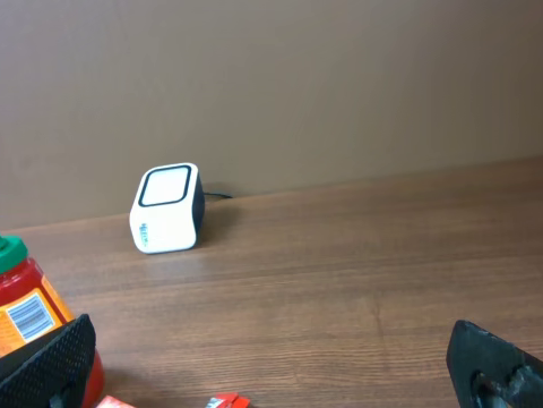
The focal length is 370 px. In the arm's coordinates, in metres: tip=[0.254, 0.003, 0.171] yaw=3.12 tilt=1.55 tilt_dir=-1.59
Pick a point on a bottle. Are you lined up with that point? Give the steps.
Bottle: pixel (22, 309)
Going straight down, the gripper lands: below the image
Error right in the image ≈ -0.190 m
Error up in the image ≈ 0.125 m
Image right, in the arm's axes = (cos(yaw), sin(yaw)) = (cos(3.12), sin(3.12)) = (-1.000, 0.022)
Image up, in the arm's axes = (-sin(yaw), cos(yaw)) = (-0.022, -1.000)
Move = error right * image right + error up * image up = -0.190 * (-1.000, 0.022) + 0.125 * (-0.022, -1.000) = (0.187, -0.129) m
Goal = tip + move = (0.254, 0.003) + (0.187, -0.129) = (0.441, -0.126) m
Distance to move = sqrt(0.187^2 + (-0.129)^2) = 0.227 m
Lined up (within 0.02 m)? 0.227 >= 0.02, so no
